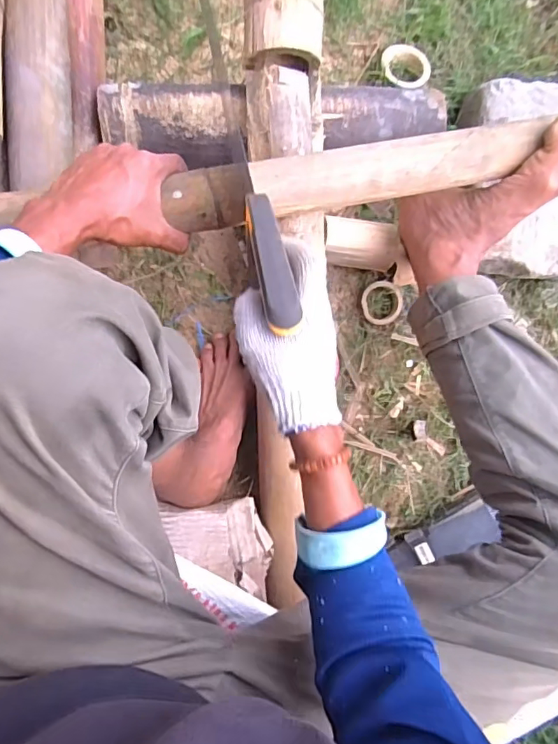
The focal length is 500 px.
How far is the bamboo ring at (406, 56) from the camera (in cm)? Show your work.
Endpoints: (381, 66), (431, 67)
True size ≈ 7.2 cm
Apparent size = √((431 − 381)² + (67 − 66)²) = 50 px
Distance from the camera = focal length × true size / apparent size = 500 × 7.2 / 50 = 72.0 cm
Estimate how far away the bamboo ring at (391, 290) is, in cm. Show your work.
Endpoints: (382, 280), (382, 326)
True size ≈ 6.8 cm
Apparent size = 326 − 280 = 46 px
Distance from the camera = focal length × true size / apparent size = 500 × 6.8 / 46 = 73.9 cm
